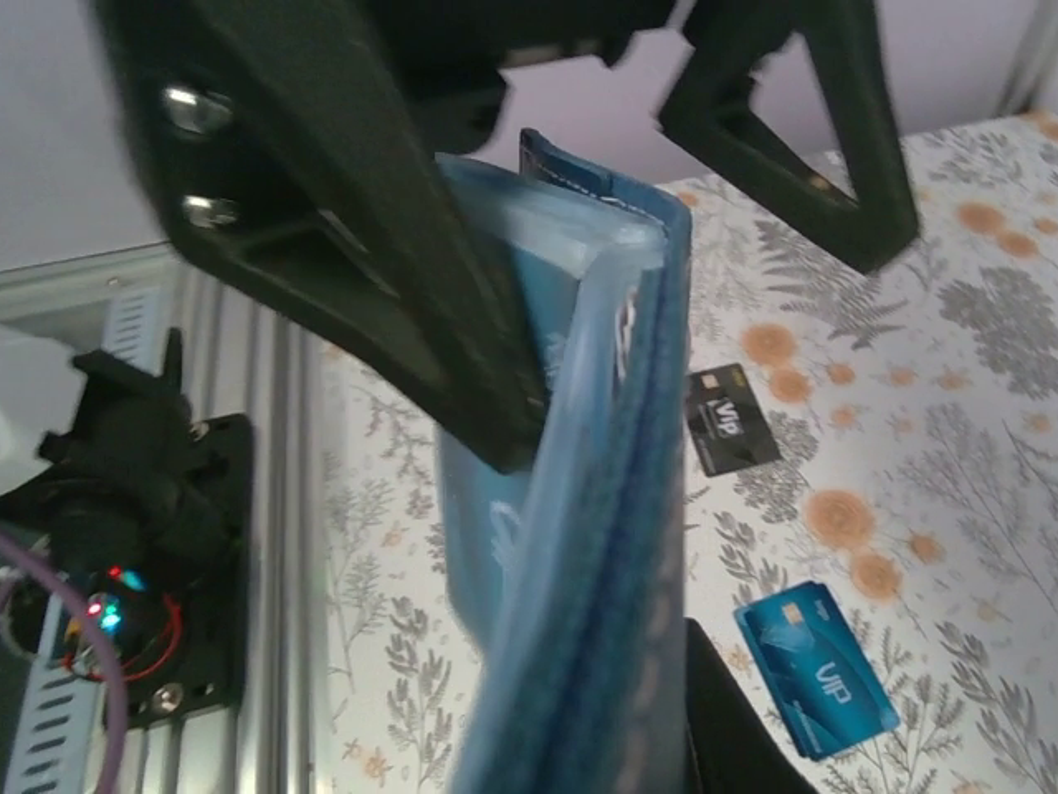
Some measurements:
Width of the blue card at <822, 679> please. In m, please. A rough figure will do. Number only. 0.06
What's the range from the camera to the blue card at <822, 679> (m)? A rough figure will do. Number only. 0.39
